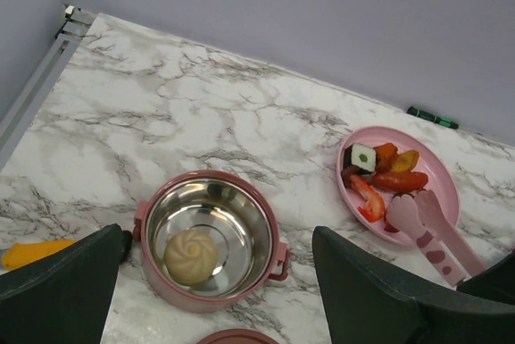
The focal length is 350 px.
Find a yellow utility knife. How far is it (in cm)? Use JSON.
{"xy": [21, 255], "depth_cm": 35.4}
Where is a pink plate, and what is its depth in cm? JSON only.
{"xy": [375, 136], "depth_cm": 55.6}
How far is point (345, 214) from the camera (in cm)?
49.1
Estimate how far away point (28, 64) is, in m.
0.502
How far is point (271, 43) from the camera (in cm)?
57.2
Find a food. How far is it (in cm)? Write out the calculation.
Pixel: (190, 253)
Endpoints: (179, 232), (203, 281)
Apparent size = sqrt((203 - 179)**2 + (281 - 232)**2) = 55 px
Actual size ~ 5.8 cm
Depth = focal length * actual size / apparent size = 350 * 5.8 / 55 = 36.9 cm
